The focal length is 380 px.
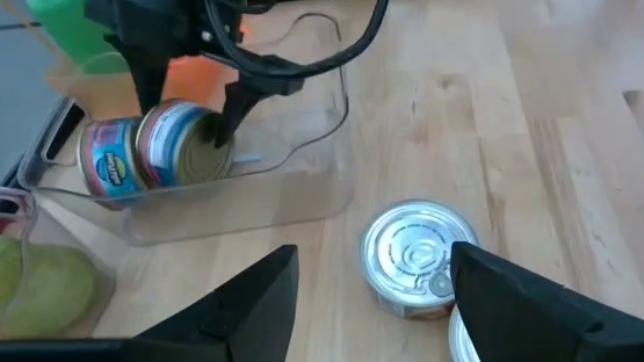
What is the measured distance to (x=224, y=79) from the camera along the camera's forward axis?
488mm

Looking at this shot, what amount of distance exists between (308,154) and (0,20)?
3.643 m

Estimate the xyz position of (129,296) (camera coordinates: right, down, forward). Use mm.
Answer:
(-165, 99, 326)

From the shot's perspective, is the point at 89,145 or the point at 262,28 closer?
the point at 89,145

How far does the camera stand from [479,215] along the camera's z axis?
0.304m

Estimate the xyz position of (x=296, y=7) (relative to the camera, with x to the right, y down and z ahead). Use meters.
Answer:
(-0.038, -0.260, 0.569)

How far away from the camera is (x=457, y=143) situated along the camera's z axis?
1.163 feet

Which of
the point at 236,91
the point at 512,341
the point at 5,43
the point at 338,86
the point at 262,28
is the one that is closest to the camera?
the point at 512,341

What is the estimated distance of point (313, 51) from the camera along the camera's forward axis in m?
0.492

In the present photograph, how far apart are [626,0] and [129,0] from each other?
1.746ft

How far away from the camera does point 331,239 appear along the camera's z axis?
31.9 centimetres

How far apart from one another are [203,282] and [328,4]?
0.436 meters

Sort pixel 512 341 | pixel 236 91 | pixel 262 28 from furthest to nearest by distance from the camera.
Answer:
pixel 262 28, pixel 236 91, pixel 512 341

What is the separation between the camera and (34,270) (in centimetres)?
27.4

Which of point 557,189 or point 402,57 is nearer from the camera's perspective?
point 557,189

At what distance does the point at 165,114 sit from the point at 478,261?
0.975 ft

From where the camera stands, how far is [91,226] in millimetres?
384

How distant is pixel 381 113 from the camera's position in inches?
15.72

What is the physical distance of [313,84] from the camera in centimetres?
45.2

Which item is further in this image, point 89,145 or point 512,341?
point 89,145

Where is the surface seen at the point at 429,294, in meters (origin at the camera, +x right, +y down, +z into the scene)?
(0.071, 0.074, 0.240)

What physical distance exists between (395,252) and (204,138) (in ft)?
0.630

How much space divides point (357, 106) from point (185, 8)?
206mm
